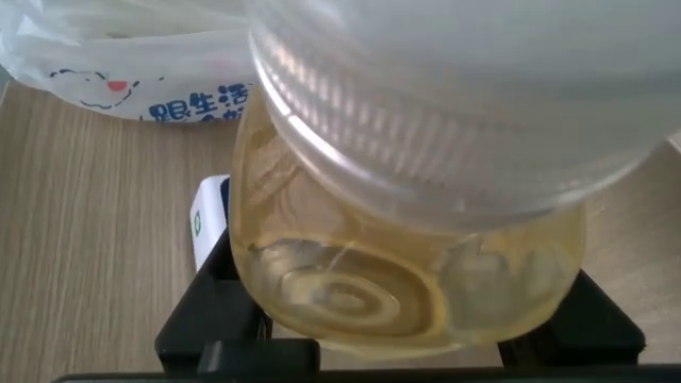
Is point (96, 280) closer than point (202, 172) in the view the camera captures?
Yes

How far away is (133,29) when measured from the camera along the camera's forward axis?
373mm

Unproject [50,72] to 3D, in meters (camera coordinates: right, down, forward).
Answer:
(-0.220, -0.088, 0.261)

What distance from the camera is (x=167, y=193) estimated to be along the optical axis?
0.310 metres

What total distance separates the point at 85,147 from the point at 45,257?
105 mm

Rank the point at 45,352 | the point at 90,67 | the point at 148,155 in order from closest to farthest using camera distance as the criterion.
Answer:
the point at 45,352
the point at 90,67
the point at 148,155

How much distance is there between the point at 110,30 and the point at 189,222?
233 mm

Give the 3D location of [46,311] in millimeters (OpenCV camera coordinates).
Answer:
(-192, 80, 224)

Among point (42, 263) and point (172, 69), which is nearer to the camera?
point (42, 263)

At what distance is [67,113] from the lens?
0.313 m

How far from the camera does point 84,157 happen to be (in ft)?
0.967

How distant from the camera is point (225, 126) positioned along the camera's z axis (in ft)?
1.276

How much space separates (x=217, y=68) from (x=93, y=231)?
17.0 centimetres

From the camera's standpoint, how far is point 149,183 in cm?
30.8

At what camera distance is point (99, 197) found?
11.06 inches

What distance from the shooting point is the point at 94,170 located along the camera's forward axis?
29.2 cm

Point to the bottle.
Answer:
(414,213)

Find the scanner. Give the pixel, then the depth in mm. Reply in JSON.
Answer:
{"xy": [208, 221], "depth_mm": 250}

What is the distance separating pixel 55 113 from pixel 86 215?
112 millimetres
